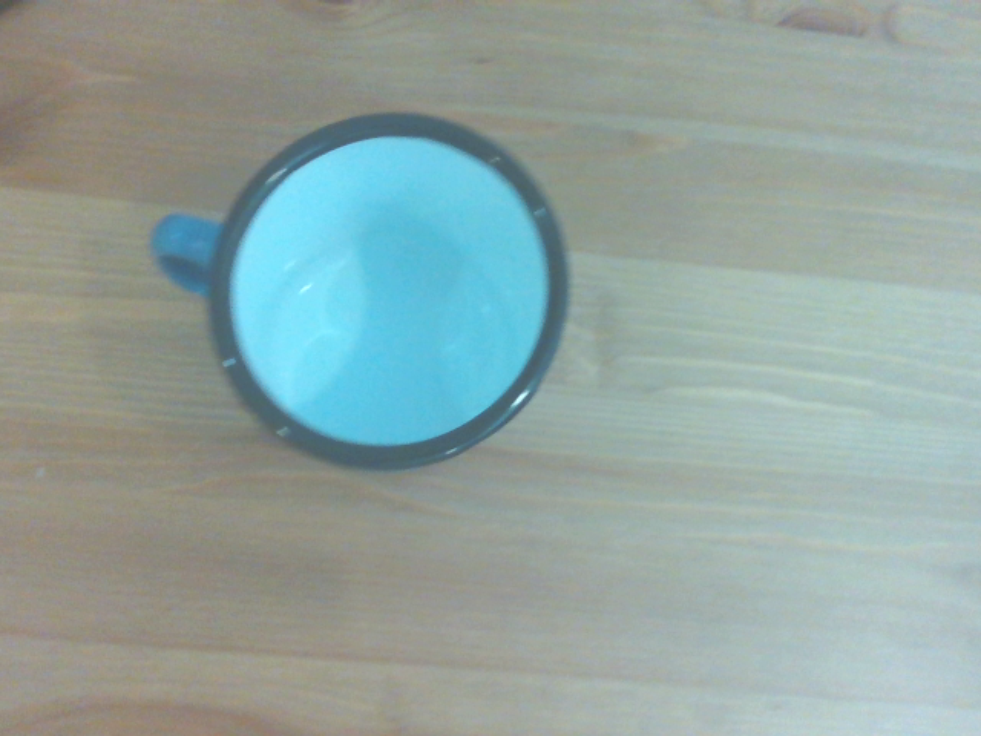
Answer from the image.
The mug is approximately 9 cm in width.
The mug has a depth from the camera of 31 cm.
